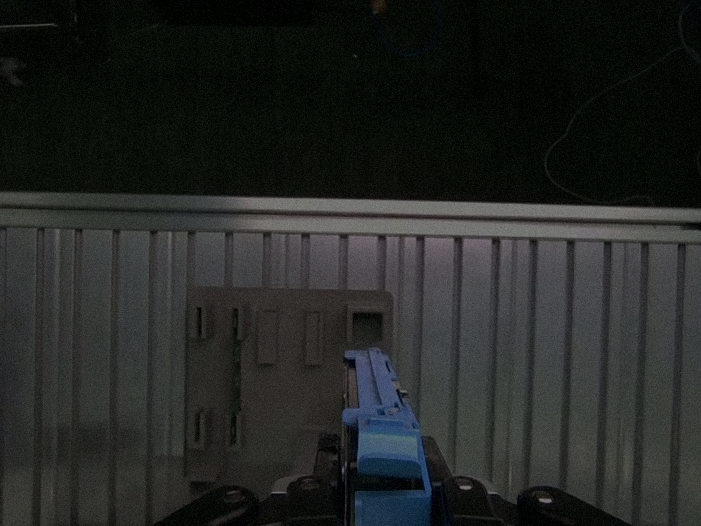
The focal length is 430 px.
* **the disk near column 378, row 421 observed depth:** 134 millimetres.
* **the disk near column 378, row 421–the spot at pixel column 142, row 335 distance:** 388 millimetres.
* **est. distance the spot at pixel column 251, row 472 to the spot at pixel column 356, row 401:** 333 millimetres.
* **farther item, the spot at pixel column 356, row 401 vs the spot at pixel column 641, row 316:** The spot at pixel column 641, row 316.
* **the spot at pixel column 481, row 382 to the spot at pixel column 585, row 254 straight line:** 174 millimetres.
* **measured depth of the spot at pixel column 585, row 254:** 453 millimetres.
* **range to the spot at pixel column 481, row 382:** 454 millimetres.
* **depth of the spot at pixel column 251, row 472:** 445 millimetres.
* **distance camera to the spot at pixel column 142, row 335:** 449 millimetres.
